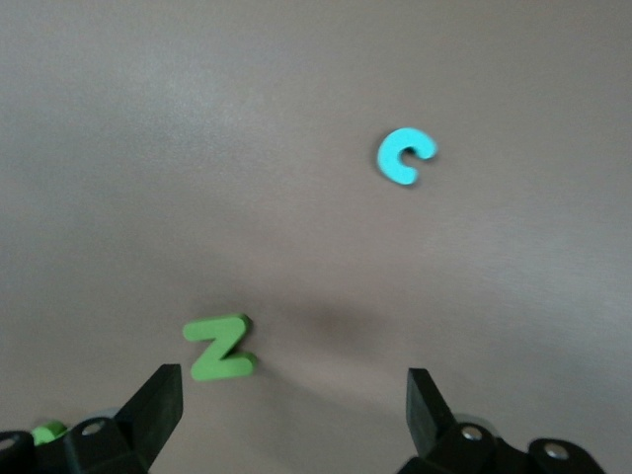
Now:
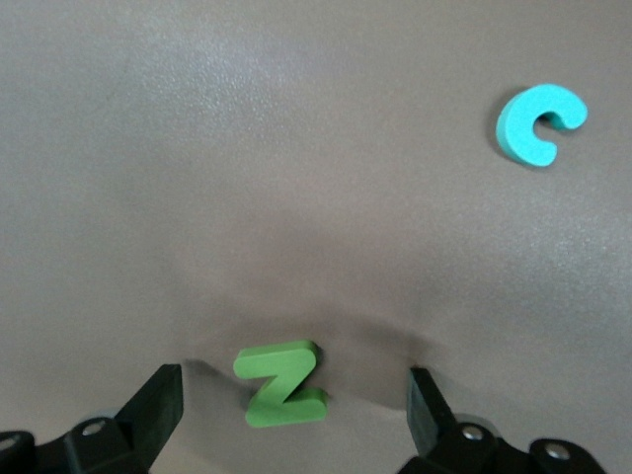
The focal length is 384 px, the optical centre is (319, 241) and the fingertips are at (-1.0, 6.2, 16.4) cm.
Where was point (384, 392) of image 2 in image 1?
[299, 356]
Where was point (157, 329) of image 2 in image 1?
[128, 302]
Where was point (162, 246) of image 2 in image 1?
[135, 238]
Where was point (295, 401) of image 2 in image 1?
[229, 359]
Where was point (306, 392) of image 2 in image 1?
[239, 354]
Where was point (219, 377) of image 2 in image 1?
[172, 339]
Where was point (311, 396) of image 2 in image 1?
[242, 356]
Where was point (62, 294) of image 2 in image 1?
[57, 275]
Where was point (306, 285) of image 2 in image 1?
[241, 271]
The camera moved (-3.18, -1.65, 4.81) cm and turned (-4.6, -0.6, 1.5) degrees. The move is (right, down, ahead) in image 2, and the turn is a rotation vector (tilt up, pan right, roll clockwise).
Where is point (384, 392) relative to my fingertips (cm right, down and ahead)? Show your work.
In image 1: (299, 356)
Lens distortion: small
Corrected for the turn = (299, 356) rotated by (4.6, 0.6, -1.5) degrees = (306, 324)
Disparity in x = 306 - 384 = -78 px
Pixels from centre = 306 - 319 = -13 px
Depth = (focal length * move right - pixels from centre * move ahead) / disparity = (384 * (-3.18) - (-13) * 4.81) / (-78) = (-1221.12 - (-62.53)) / (-78) = -1158.59 / (-78) = 14.9 cm
Right of the camera = (x - centre x) * depth / focal length = (384 - 319) * 14.9 / 384 = 2.5 cm
Down from the camera = (y - centre y) * depth / focal length = (392 - 241) * 14.9 / 384 = 5.9 cm
Offset = (right, down, depth) - fingertips = (2.5, 5.9, 14.9) - (-1.0, 6.2, 16.4) = (3.5, -0.3, -1.5) cm
Would closing now pinch that exact spot? maybe
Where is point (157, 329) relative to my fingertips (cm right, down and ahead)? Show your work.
In image 1: (128, 302)
Lens distortion: small
Corrected for the turn = (128, 302) rotated by (4.6, 0.6, -1.5) degrees = (136, 275)
Disparity in y = 275 - 329 = -54 px
Pixels from centre = 275 - 241 = 34 px
Depth = (focal length * move down - pixels from centre * move ahead) / disparity = (384 * (-1.65) - 34 * 4.81) / (-54) = (-633.6 - 163.54) / (-54) = -797.14 / (-54) = 14.8 cm
Right of the camera = (x - centre x) * depth / focal length = (157 - 319) * 14.8 / 384 = -6.2 cm
Down from the camera = (y - centre y) * depth / focal length = (329 - 241) * 14.8 / 384 = 3.4 cm
Offset = (right, down, depth) - fingertips = (-6.2, 3.4, 14.8) - (-1.0, 6.2, 16.4) = (-5.2, -2.8, -1.6) cm
Would closing now pinch that exact spot? no
